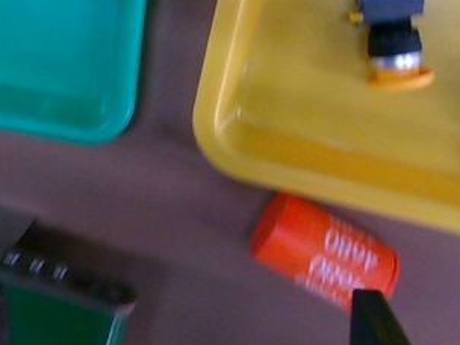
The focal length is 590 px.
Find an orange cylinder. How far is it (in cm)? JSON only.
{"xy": [332, 257], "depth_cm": 34.6}
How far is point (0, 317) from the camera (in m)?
0.146
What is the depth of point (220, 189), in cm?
38.1
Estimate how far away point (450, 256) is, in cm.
38.0
